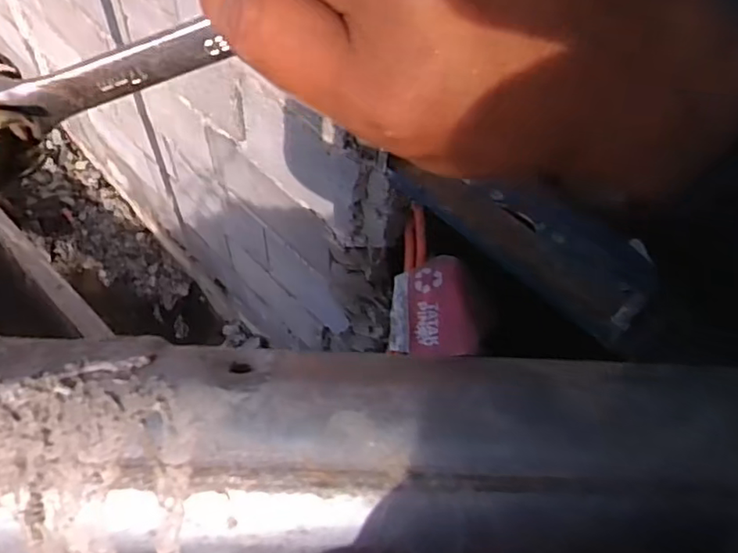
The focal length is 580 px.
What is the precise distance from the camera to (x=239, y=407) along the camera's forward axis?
111 millimetres

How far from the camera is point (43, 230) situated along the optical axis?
7.351ft

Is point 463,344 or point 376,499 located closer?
point 376,499

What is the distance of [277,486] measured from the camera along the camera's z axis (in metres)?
0.11

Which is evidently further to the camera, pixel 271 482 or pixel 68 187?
pixel 68 187

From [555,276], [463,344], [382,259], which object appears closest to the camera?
[555,276]

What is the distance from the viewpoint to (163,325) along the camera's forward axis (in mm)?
2243

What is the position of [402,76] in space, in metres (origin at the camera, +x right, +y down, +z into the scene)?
(0.007, -0.043, 0.124)

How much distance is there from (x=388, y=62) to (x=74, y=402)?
0.09 meters

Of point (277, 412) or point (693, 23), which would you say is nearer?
point (277, 412)

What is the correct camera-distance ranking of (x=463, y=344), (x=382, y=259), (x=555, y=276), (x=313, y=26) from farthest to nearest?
1. (x=382, y=259)
2. (x=463, y=344)
3. (x=555, y=276)
4. (x=313, y=26)

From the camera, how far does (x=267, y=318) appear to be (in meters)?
1.79

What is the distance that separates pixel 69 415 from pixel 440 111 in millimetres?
96

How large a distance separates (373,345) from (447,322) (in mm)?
439

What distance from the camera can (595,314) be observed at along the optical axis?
2.269ft

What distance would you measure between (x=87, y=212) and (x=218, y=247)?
89.1 centimetres

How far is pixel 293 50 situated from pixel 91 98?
7.4 centimetres

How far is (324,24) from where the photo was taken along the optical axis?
0.13 meters

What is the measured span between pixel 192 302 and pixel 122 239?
1.222 feet

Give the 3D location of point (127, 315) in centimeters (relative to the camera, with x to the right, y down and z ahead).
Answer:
(-92.3, 15.1, 222.2)

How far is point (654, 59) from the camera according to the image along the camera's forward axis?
0.496 ft

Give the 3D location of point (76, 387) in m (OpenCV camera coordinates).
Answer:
(-0.056, 0.021, 0.112)

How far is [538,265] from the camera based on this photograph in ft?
2.35
